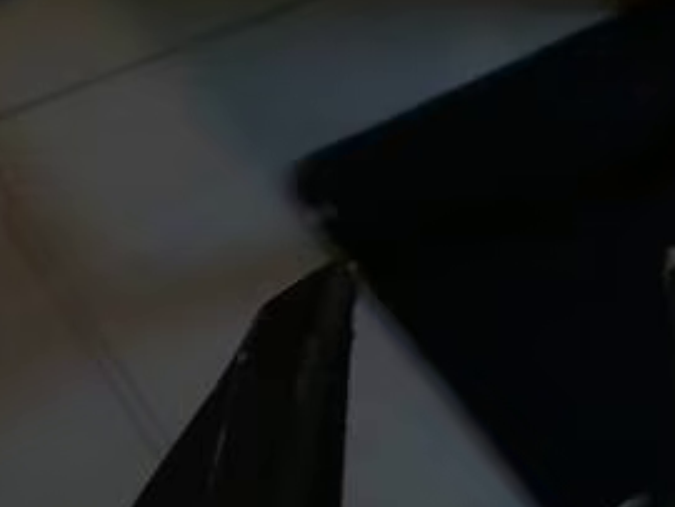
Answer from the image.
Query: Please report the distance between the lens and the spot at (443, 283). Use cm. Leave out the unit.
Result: 88.7
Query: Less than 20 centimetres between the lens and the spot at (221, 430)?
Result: yes
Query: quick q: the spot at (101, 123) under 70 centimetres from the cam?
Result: no
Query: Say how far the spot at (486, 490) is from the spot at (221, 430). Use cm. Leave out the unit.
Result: 75.3
